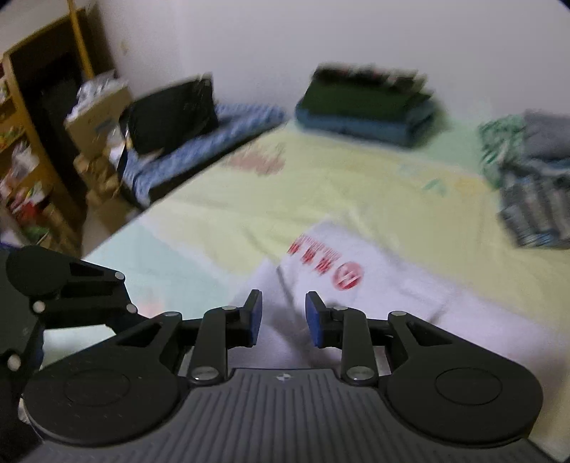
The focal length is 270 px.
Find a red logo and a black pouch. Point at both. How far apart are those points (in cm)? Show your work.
Red logo: at (349, 274), depth ~ 18.3 cm
Black pouch: at (171, 116), depth ~ 57.8 cm
Gap across the image ~ 46.5 cm
Depth gap = 57.8 - 18.3 = 39.5 cm
Total distance = sqrt(gap across the image**2 + depth gap**2) = sqrt(46.5**2 + 39.5**2) = 61.0 cm
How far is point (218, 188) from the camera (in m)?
0.390
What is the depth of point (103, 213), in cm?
112.8
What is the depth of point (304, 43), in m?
0.557
